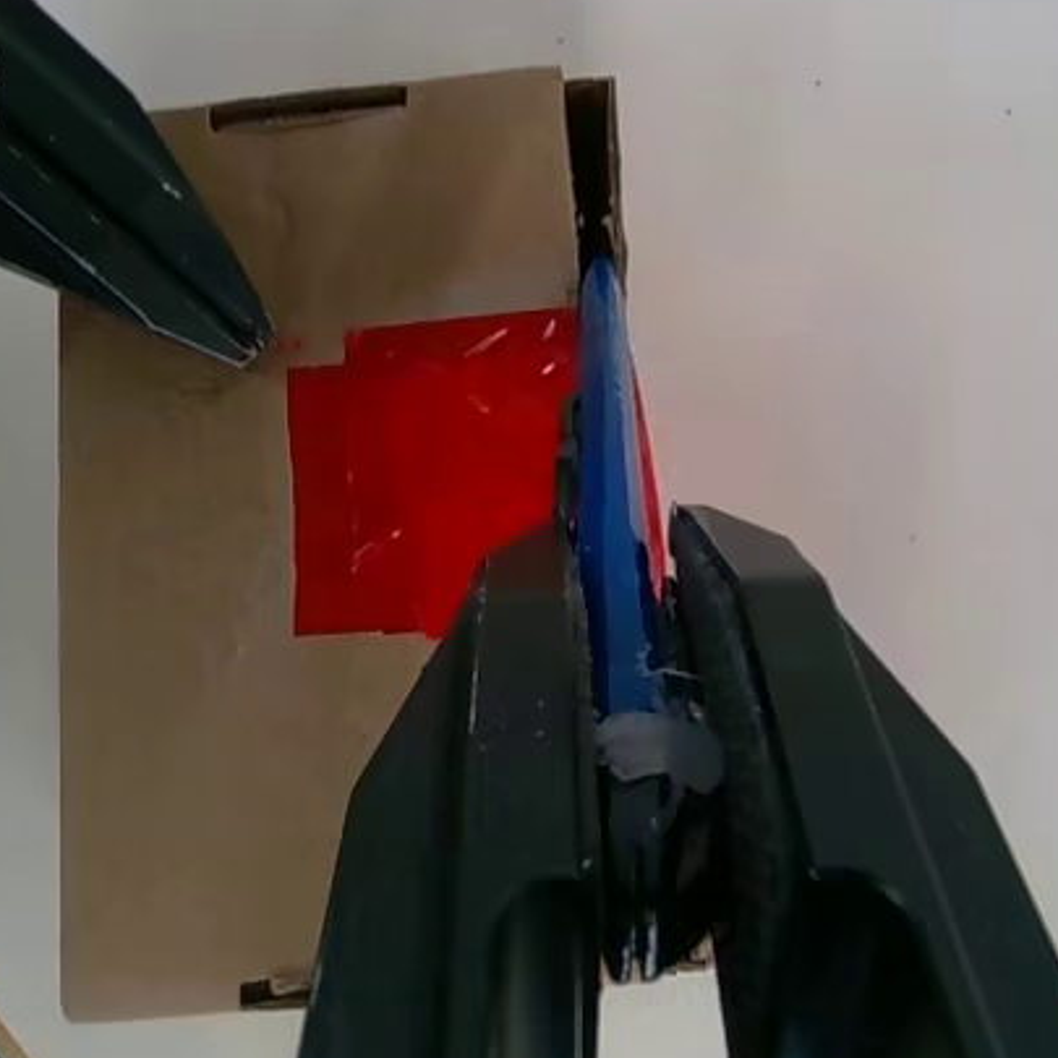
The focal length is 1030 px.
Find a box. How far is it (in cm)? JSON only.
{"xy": [403, 202], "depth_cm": 16.1}
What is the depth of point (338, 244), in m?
0.161
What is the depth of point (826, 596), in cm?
7.4
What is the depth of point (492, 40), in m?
0.241
